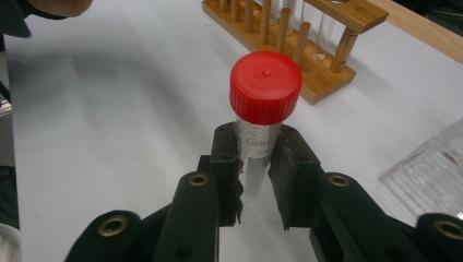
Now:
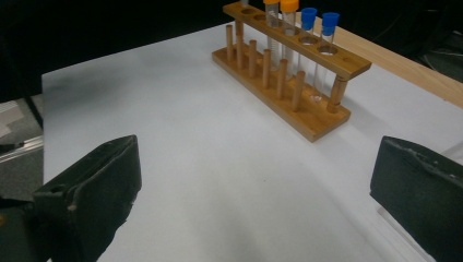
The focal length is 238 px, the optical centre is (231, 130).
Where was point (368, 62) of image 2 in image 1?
[385, 13]
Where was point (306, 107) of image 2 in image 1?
[307, 66]
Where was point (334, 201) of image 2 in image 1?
[334, 168]
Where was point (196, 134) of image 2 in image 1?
[185, 95]
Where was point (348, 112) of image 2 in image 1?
[353, 73]
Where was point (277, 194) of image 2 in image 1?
hidden
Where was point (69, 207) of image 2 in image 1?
on the gripper
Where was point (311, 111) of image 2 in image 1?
[313, 71]
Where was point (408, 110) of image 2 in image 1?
[417, 72]
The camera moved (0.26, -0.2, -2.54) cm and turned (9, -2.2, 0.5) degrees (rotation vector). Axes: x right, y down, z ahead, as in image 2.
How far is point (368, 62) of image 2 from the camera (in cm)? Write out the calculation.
In image 1: (385, 13)
Lens distortion: small
Corrected for the turn = (385, 13) rotated by (-9, 2.2, -0.5) degrees = (387, 53)
Shift in x = 387 − 368 = 19 px
Pixels from centre = 387 − 231 = 156 px
Depth = (focal length × move right − pixels from centre × move ahead) / shift = (238 × 0.26 − 156 × (-2.54)) / 19 = (61.88 − (-396.24)) / 19 = 458.12 / 19 = 24.1 cm
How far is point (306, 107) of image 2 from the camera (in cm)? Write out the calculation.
In image 1: (307, 66)
Lens distortion: small
Corrected for the turn = (307, 66) rotated by (-9, 2.2, -0.5) degrees = (314, 104)
Shift in x = 314 − 306 = 8 px, too small to triangulate
Estimated depth ≈ 30.8 cm
